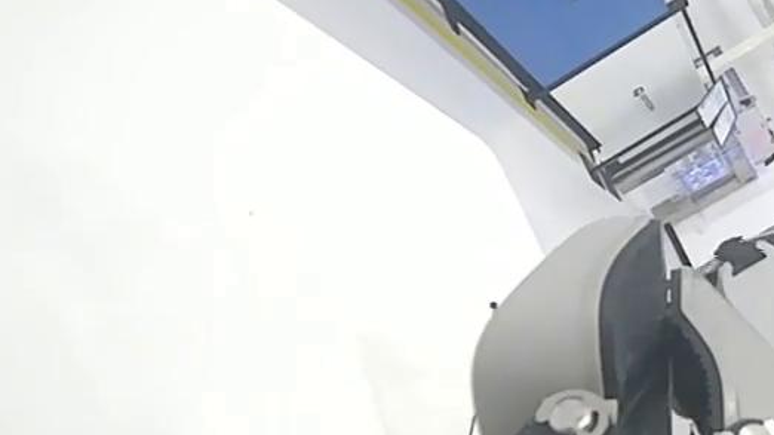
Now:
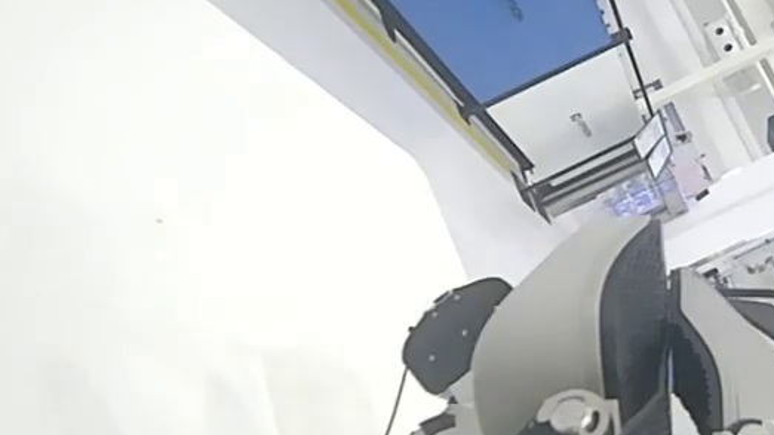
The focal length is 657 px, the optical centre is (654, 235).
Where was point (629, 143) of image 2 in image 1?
[693, 113]
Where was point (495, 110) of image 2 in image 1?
[559, 92]
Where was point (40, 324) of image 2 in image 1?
[159, 323]
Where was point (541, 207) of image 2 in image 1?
[611, 185]
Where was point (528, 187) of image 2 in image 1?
[597, 167]
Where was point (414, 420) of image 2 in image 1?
hidden
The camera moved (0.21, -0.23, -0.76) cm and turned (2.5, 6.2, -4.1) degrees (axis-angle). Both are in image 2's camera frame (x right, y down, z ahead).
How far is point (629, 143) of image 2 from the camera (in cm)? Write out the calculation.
In image 1: (693, 113)
Lens distortion: small
Without the rotation = (693, 113) rotated by (-2.5, -6.2, 4.1) degrees = (629, 143)
Parallax in x = 629 - 629 = 0 px, too small to triangulate
Estimated depth: about 327.7 cm
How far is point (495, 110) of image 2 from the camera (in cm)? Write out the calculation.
In image 1: (559, 92)
Lens distortion: small
Without the rotation = (559, 92) rotated by (-2.5, -6.2, 4.1) degrees = (496, 110)
Parallax in x = 496 - 495 = 1 px, too small to triangulate
Estimated depth: about 269.0 cm
